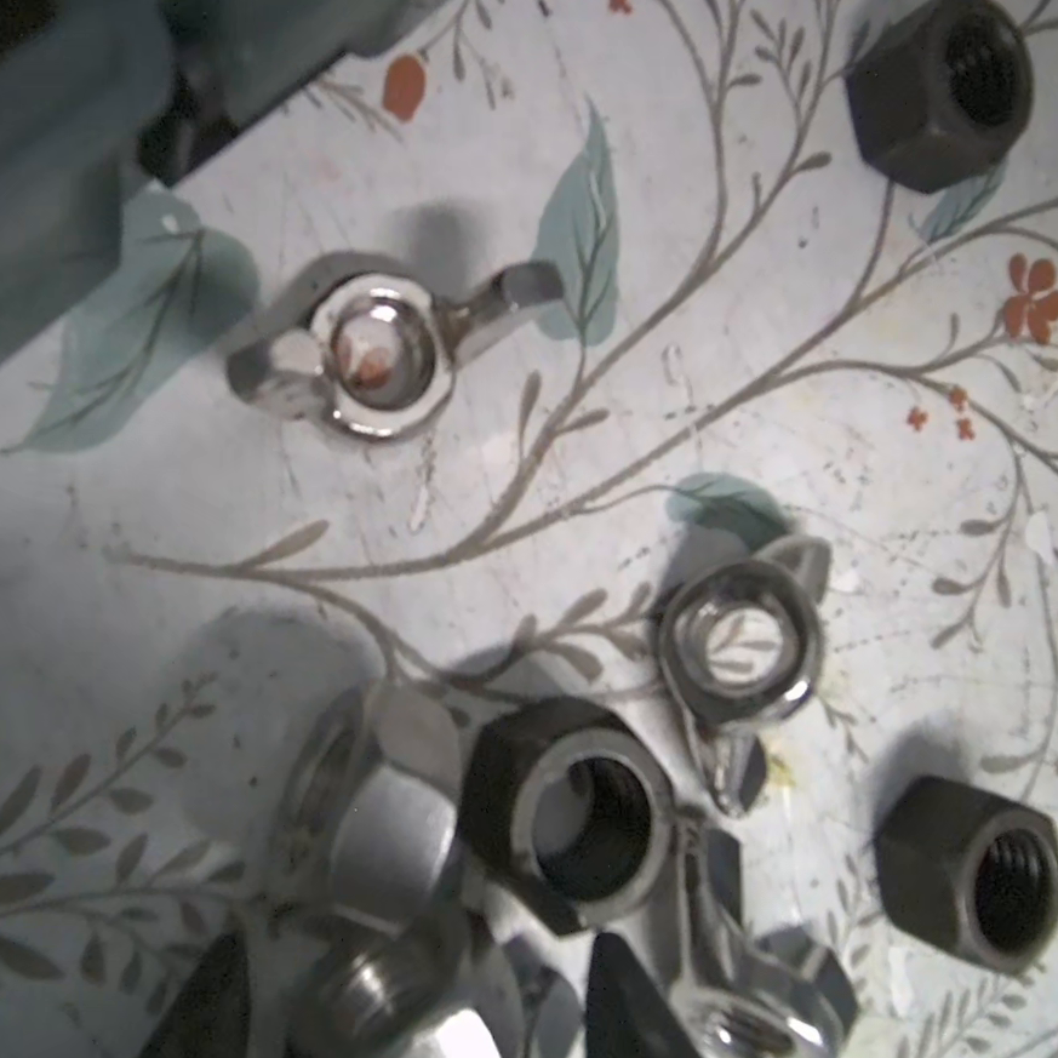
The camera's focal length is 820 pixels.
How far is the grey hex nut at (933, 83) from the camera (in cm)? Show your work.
Actual size ≈ 2.5 cm
Edges: (893, 25), (991, 168)
Size in the image = √((991 − 893)² + (168 − 25)²) = 173 px
Depth = focal length × actual size ÷ size in the image = 820 × 2.5 ÷ 173 = 11.8 cm
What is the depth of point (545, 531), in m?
0.11
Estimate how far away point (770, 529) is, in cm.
12.3
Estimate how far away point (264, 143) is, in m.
0.10
